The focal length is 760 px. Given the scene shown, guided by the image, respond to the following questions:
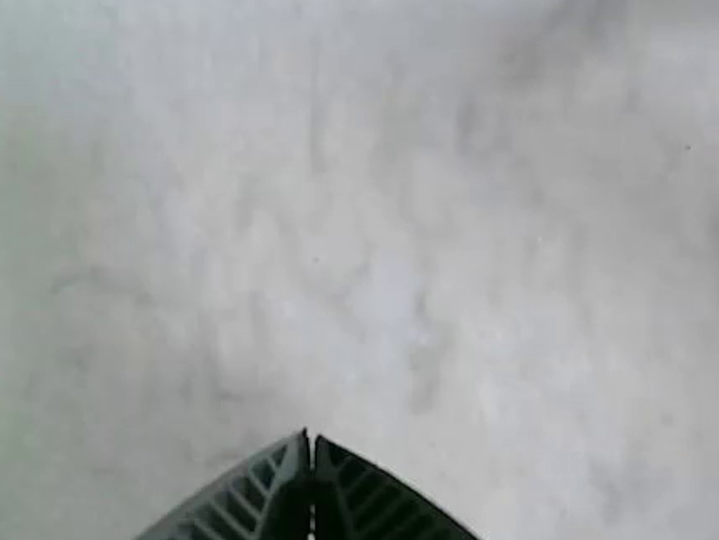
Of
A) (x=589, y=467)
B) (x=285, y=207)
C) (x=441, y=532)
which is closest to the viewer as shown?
(x=441, y=532)

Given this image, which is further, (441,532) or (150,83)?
(150,83)

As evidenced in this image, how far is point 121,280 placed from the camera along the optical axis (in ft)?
0.582

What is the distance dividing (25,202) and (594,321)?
0.136 meters

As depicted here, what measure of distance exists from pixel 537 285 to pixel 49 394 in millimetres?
115

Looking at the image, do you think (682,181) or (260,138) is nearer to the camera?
(682,181)

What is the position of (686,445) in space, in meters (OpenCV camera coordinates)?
(0.063, 0.034, 0.145)

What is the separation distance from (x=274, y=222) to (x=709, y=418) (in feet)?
0.324

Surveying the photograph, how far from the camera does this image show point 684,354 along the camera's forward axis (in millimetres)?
148

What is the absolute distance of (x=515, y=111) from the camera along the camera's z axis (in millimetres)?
163

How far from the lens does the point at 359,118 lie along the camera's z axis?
171 mm

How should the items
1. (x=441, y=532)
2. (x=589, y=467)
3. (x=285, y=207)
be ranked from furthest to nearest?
(x=285, y=207)
(x=589, y=467)
(x=441, y=532)

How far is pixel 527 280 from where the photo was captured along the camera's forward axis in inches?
6.17

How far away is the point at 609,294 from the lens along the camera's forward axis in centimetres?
15.3

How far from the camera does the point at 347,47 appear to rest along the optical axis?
0.174 metres

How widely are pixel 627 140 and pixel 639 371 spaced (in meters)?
0.047

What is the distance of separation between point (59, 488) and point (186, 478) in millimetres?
32

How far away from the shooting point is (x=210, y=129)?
17.8 cm

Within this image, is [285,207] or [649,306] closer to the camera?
[649,306]

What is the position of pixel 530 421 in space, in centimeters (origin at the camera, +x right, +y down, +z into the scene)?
(3.5, 3.1, 15.2)

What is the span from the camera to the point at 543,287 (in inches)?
6.13

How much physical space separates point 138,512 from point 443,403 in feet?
0.240

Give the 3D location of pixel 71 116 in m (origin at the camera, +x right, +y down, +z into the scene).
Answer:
(-0.070, -0.037, 0.187)
